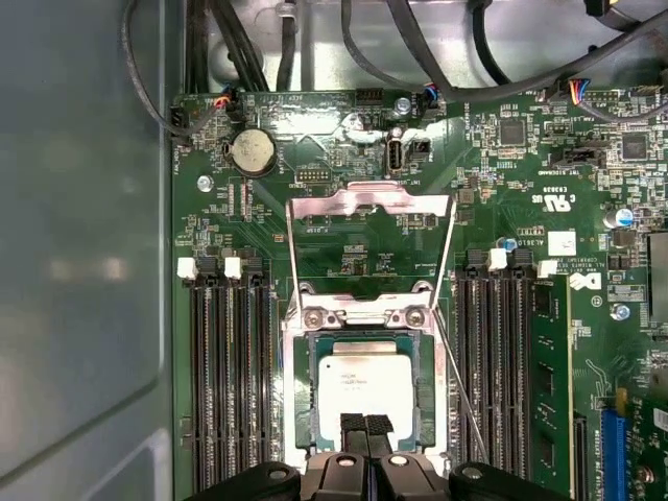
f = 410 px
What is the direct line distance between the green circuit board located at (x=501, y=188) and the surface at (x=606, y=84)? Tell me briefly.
Looks like 0.08 m.
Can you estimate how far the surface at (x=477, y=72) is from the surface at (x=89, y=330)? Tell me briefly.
About 0.21 m, straight-line.
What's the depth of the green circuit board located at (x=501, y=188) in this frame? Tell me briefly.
I'd estimate 0.19 m.
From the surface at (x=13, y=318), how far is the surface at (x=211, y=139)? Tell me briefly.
0.12 m
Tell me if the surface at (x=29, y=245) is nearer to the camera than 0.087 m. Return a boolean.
False
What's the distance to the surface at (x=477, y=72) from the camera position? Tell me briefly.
0.21 m.
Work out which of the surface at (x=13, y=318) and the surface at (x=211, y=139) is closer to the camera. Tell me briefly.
The surface at (x=13, y=318), I think.
